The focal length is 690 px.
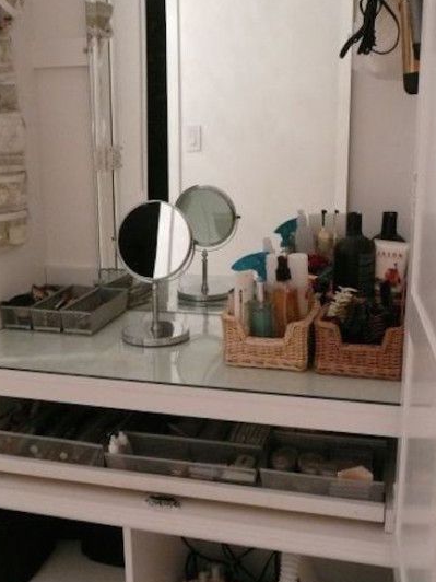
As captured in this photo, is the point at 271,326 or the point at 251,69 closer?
the point at 271,326

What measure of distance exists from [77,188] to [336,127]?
0.69 metres

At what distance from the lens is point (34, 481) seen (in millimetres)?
1453

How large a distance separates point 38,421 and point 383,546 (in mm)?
794

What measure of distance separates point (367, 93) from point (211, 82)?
37 centimetres

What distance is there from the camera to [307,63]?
5.38 feet

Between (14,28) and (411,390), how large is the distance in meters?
1.27

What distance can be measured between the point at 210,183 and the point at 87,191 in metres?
0.34

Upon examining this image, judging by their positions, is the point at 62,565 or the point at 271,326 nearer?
the point at 271,326

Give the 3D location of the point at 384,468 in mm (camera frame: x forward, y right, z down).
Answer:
(1396, 334, 358)

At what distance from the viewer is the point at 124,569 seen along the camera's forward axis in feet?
5.36

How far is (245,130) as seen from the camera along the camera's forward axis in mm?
1700

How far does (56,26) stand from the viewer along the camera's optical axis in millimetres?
1763

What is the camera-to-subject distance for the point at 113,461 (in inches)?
55.4

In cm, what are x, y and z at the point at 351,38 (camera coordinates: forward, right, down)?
(140, 26, -50)

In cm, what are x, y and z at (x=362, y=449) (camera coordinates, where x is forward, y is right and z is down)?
(144, 30, 33)

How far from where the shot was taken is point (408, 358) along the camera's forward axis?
1.15m

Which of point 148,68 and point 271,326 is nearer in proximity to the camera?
point 271,326

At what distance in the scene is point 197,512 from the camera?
1338mm

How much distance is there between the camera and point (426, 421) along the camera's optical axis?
2.94 ft

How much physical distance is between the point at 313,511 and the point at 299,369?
27 cm
